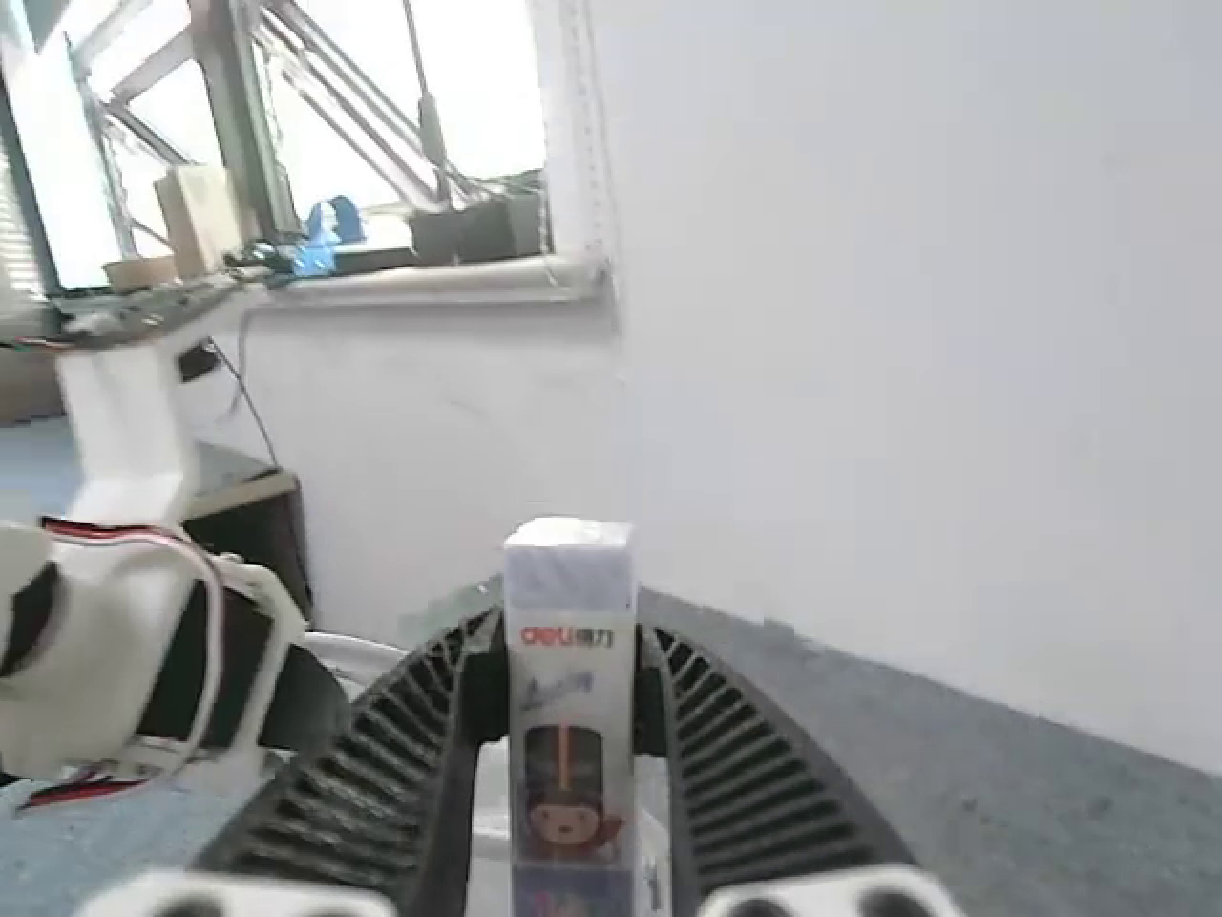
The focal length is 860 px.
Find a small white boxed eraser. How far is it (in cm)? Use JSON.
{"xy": [568, 564], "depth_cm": 11.5}
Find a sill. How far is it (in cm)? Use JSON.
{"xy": [440, 277], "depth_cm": 71.3}
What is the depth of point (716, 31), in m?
0.497
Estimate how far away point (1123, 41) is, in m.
0.361
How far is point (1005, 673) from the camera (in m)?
0.481
